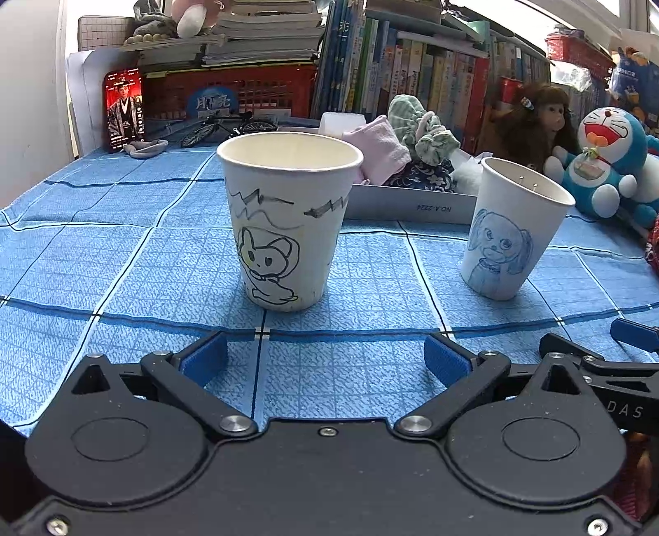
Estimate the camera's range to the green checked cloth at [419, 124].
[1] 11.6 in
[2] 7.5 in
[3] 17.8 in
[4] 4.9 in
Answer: [1]
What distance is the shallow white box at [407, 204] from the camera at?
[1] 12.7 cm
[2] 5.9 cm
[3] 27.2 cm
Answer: [3]
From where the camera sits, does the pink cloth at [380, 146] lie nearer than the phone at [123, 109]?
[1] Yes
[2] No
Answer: [1]
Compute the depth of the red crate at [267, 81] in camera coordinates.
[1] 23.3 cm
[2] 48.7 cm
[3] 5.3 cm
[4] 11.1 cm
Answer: [2]
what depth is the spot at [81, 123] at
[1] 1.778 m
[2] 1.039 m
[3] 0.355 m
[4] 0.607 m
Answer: [3]
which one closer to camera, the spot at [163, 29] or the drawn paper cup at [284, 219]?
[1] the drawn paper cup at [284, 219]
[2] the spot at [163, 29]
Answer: [1]
